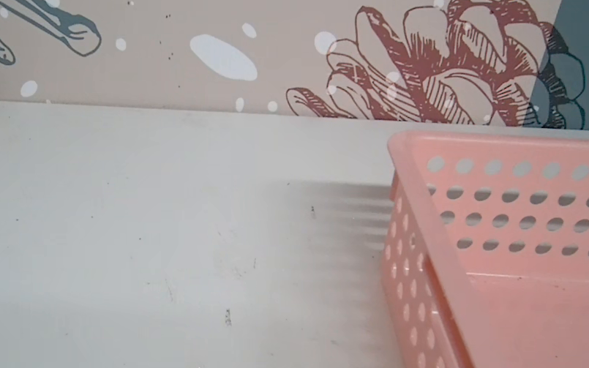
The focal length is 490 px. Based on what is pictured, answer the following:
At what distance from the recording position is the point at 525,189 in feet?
0.976

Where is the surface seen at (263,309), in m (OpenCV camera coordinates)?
(-0.019, 0.067, 0.274)

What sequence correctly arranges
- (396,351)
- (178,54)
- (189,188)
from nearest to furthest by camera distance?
(396,351), (189,188), (178,54)

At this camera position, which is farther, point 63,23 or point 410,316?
point 63,23

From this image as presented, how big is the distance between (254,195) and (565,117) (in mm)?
317

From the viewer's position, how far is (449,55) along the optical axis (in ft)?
1.605

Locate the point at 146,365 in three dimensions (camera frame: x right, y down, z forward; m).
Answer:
(-0.074, 0.085, 0.230)

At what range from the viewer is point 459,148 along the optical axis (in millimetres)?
283

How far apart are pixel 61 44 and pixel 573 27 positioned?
1.471ft

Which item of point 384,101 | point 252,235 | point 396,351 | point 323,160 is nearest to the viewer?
point 396,351

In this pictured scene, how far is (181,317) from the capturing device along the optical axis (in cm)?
25.9

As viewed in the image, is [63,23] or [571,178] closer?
[571,178]

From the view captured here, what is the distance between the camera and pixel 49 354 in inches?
8.90

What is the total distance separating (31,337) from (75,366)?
3.3 centimetres

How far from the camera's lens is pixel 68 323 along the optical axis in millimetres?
244

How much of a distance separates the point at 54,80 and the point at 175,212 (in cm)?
21.9

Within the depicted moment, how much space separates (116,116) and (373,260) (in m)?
0.272

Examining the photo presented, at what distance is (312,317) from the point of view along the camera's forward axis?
0.898 feet

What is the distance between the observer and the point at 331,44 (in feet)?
1.552

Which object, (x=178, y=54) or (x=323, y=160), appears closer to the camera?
(x=323, y=160)

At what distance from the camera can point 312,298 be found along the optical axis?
0.287 meters

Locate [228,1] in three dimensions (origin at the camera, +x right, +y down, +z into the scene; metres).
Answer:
(-0.062, -0.146, 0.448)

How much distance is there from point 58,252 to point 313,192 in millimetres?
189
